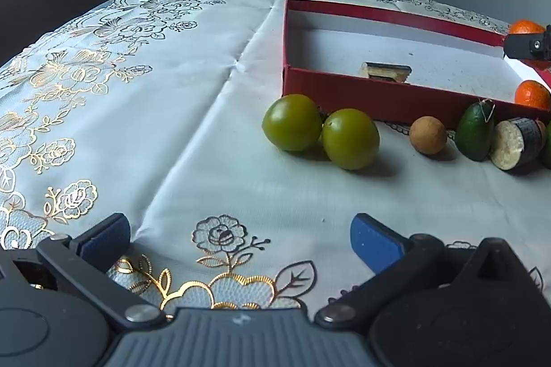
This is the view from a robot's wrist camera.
Suppose a robot drags the small brown fruit seen at 428,133 a little to the left. Relative to the image, is that away from the centre or toward the centre?
Toward the centre

From the camera's view, does putting your hand on the left side of the green fruit seen at 291,123 and pushing move the green fruit seen at 291,123 toward the small brown fruit seen at 428,133?
Yes

